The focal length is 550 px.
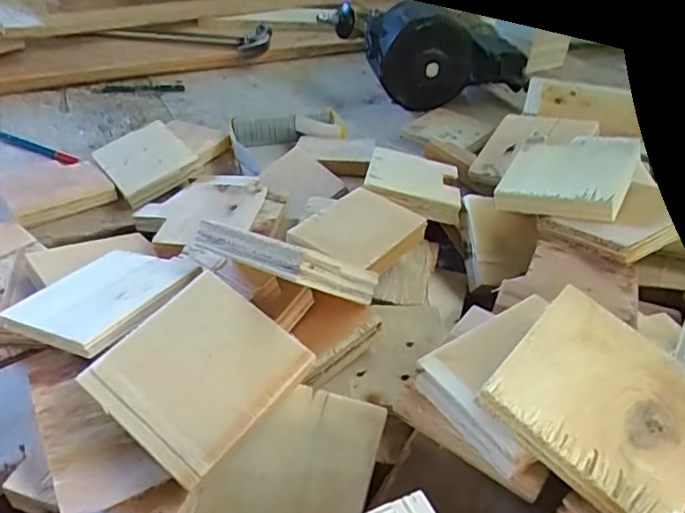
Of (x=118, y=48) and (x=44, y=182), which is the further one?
(x=118, y=48)

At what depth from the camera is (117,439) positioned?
0.281m

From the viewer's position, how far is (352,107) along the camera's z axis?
2.603ft

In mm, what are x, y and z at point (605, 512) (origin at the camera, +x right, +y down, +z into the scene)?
(110, 107, 230)

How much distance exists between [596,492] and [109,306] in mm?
273

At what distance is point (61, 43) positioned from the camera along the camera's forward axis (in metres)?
0.739

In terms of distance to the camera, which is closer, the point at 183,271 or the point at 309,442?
the point at 309,442

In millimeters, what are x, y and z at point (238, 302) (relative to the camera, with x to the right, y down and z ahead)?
(-58, 26, 310)

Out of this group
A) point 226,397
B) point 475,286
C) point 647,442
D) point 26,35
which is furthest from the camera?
point 26,35

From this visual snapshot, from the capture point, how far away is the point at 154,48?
821 mm

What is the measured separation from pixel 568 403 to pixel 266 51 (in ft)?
2.501

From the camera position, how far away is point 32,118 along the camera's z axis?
0.668m

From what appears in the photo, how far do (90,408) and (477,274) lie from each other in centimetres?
29.7

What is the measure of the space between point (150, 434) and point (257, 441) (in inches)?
2.23

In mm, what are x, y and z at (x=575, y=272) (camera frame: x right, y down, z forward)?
(163, 11, 386)

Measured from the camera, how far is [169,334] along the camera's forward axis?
0.297 m

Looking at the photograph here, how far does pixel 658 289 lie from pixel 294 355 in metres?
0.322

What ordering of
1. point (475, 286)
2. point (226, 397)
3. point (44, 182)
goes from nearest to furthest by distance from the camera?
point (226, 397)
point (475, 286)
point (44, 182)

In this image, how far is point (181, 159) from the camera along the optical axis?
1.855 feet

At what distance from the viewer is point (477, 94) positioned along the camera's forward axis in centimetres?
79.4

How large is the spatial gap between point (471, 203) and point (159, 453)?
314mm

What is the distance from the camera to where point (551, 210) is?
430 millimetres

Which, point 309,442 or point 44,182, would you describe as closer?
point 309,442
